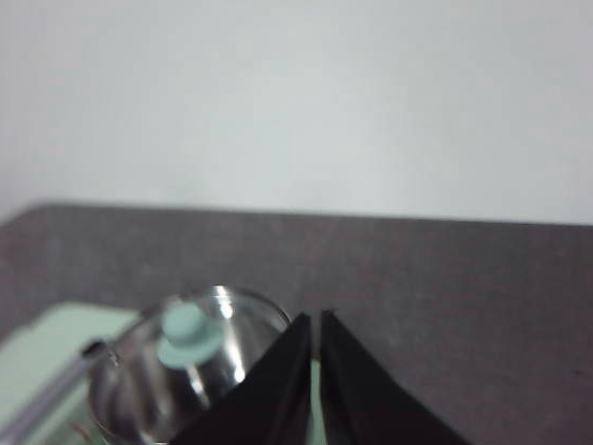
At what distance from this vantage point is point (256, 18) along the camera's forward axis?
2.330ft

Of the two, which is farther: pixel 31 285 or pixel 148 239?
pixel 148 239

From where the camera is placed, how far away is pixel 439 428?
0.07m

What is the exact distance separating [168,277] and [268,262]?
15.4 centimetres

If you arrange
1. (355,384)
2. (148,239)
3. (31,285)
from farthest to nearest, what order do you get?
1. (148,239)
2. (31,285)
3. (355,384)

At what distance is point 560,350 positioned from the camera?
510 mm

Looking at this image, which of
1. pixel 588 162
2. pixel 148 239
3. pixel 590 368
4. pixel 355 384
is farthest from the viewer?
pixel 148 239

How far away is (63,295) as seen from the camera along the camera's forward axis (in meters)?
0.75

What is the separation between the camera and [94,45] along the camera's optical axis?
83.3cm

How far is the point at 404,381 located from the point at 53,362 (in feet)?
1.16

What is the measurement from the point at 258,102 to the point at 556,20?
0.43 m

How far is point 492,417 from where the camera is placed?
45.4 cm

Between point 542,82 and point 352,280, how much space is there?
14.19 inches

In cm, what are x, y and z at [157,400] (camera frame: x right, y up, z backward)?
(-11.5, -14.7, -40.9)

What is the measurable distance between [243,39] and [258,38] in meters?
0.03

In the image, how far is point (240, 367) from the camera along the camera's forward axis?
400 mm

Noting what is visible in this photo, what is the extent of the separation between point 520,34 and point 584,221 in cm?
28.9

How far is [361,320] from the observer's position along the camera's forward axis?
0.60 meters

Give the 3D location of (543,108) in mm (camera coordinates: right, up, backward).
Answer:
(328, 152, -634)

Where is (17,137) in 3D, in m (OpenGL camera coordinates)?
(-0.575, 0.176, -1.021)

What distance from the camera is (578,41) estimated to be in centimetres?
57.8

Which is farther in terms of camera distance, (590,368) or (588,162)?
(588,162)

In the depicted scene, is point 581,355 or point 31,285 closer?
point 581,355
